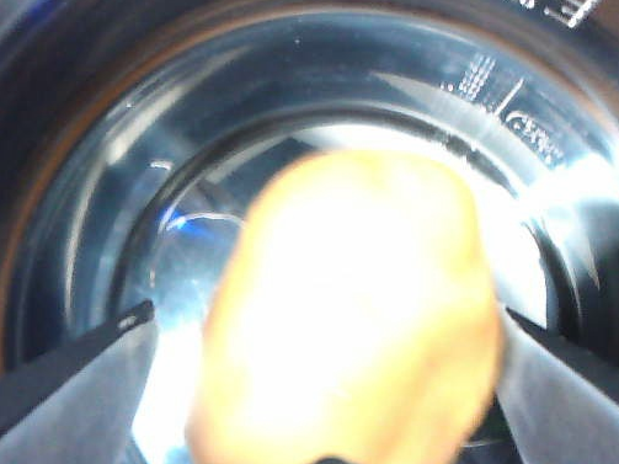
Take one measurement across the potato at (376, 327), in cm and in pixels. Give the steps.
True size ≈ 5.7 cm
Edges: (204, 327), (501, 327)
Apparent size = 501 - 204 = 297 px
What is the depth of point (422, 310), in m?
0.10
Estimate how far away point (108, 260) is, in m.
0.17
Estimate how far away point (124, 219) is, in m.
0.17
